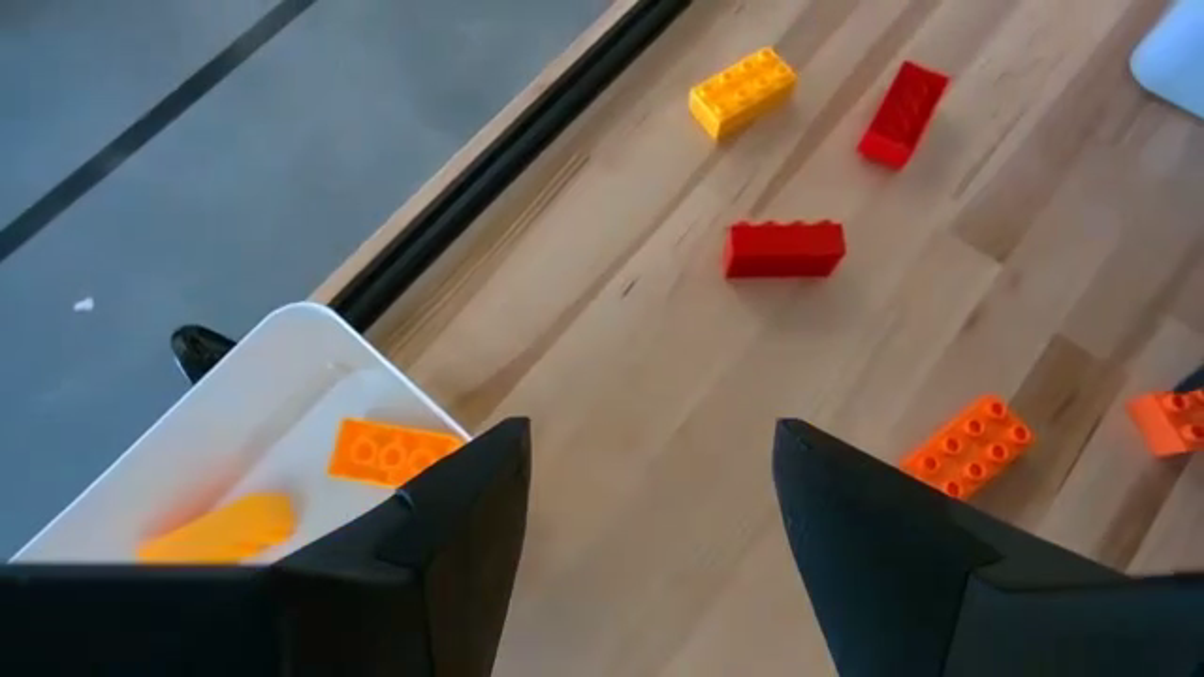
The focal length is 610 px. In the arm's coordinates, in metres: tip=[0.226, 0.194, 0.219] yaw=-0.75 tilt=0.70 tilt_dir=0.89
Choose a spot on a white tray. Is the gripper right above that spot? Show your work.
White tray: at (209, 452)
Going straight down, the gripper lands at: (653, 529)
Error right in the picture ≈ -0.228 m
Error up in the picture ≈ 0.035 m
Picture right, in the arm's axes = (cos(yaw), sin(yaw)) = (cos(-0.75), sin(-0.75)) = (0.732, -0.682)
Picture up, in the arm's axes = (-sin(yaw), cos(yaw)) = (0.682, 0.732)
Move = error right · picture right + error up · picture up = -0.228 · (0.732, -0.682) + 0.035 · (0.682, 0.732) = (-0.143, 0.181) m
Target = tip + move = (0.226, 0.194) + (-0.143, 0.181) = (0.083, 0.375) m
Length of the move = √((-0.143)² + 0.181²) = 0.231 m
Lined up (within 0.02 m)? 0.231 ≥ 0.02, so no
